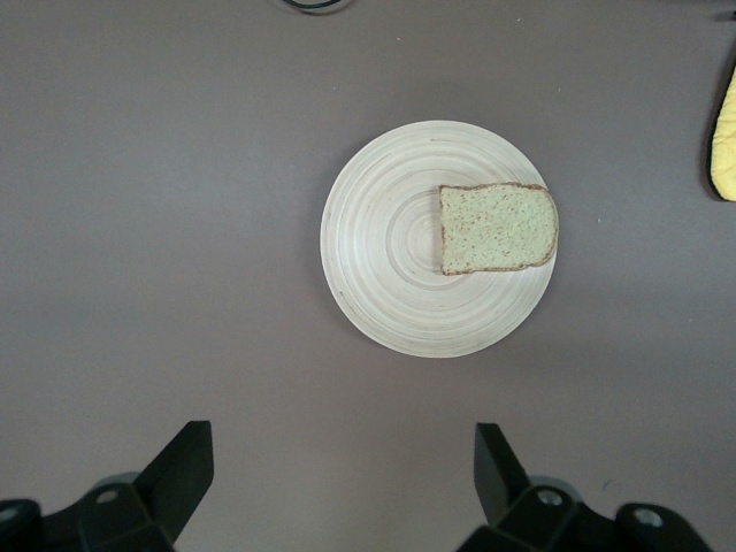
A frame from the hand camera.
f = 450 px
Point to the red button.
There isn't a red button in this view.
How far is pixel x=467, y=535 to the plate @ x=380, y=270 in metres? Reply in plain English.
About 0.415 m.
Are the camera and the bread @ x=497, y=227 less than 1 m apart? Answer yes or no.
yes
